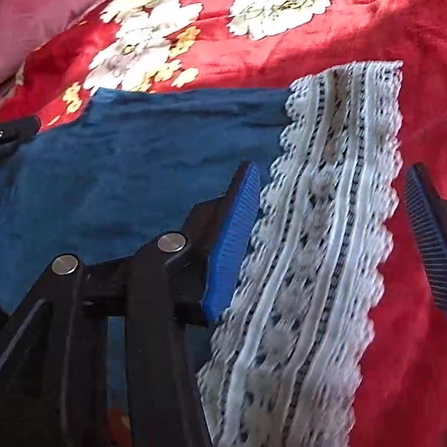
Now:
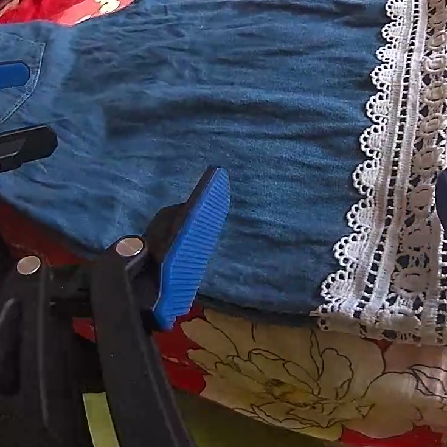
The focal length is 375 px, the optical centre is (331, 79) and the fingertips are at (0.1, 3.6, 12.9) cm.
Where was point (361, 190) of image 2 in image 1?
[224, 315]
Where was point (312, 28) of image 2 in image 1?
[212, 138]
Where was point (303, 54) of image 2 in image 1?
[202, 169]
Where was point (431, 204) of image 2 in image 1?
[286, 349]
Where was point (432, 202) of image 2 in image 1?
[287, 348]
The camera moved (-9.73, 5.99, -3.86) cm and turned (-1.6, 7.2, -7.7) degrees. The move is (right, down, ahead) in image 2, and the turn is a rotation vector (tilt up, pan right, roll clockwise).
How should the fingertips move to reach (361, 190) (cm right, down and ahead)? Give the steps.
Match in image 1: (224, 315)
Lens distortion: too large to triangulate
Estimated depth ≈ 16.7 cm
Right of the camera ≈ 1.4 cm
Down from the camera ≈ 5.1 cm
Offset = (right, down, depth) − fingertips = (1.4, 5.1, 16.7) − (0.1, 3.6, 12.9) = (1.3, 1.5, 3.8) cm
Between the fingers? no
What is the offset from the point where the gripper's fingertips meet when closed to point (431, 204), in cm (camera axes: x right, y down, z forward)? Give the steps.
Match in image 1: (286, 349)
Lens distortion: too large to triangulate
Estimated depth ≈ 14.4 cm
Right of the camera ≈ 4.1 cm
Down from the camera ≈ 5.1 cm
Offset = (right, down, depth) − fingertips = (4.1, 5.1, 14.4) − (0.1, 3.6, 12.9) = (4.0, 1.5, 1.5) cm
Between the fingers? maybe
